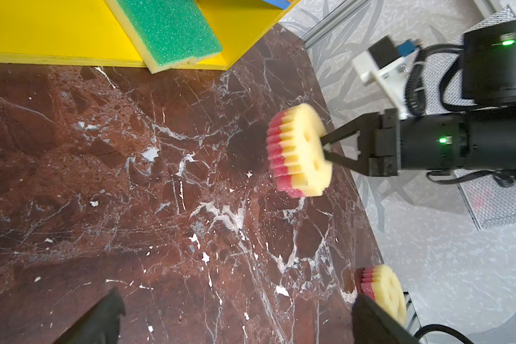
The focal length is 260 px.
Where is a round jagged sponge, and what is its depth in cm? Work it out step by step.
Position in the image: (299, 166)
Opposite edges: (291, 108), (305, 195)
Apparent span = √((305 − 291)² + (195 − 108)²) = 88 px
True span ≈ 9.9 cm
Depth = focal length × true span ÷ apparent span = 260 × 9.9 ÷ 88 = 29.2 cm
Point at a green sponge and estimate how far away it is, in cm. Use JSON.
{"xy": [153, 6], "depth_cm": 32.3}
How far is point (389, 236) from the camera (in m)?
0.686
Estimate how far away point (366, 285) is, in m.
0.498
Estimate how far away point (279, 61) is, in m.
0.609
